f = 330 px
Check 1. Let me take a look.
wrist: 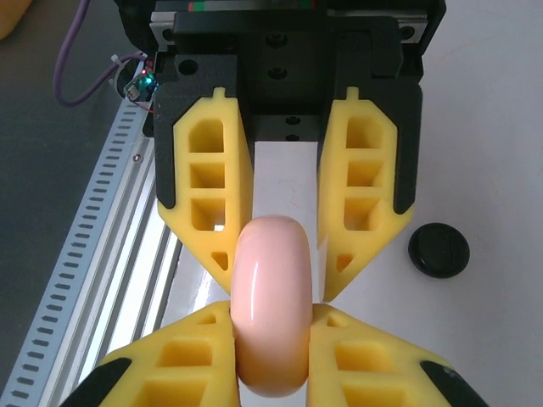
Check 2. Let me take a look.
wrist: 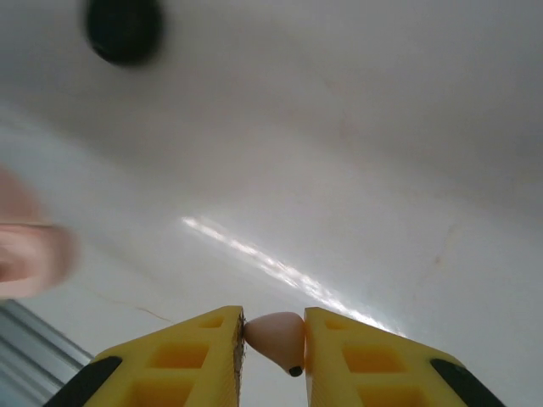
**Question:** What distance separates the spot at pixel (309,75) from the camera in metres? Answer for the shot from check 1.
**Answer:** about 0.117 meters

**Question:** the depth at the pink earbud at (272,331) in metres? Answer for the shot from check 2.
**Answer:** about 0.082 meters

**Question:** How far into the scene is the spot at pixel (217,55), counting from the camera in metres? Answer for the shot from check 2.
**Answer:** about 0.191 meters

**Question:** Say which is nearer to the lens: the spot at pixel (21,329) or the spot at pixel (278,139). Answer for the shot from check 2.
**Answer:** the spot at pixel (278,139)

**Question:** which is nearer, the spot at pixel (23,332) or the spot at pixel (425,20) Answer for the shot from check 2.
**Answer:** the spot at pixel (425,20)

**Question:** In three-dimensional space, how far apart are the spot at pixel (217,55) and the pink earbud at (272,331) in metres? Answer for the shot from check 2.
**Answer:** about 0.162 meters

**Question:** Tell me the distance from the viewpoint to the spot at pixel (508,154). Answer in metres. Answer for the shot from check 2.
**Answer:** about 0.154 meters

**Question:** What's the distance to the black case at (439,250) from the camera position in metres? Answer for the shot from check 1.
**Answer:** about 0.284 meters

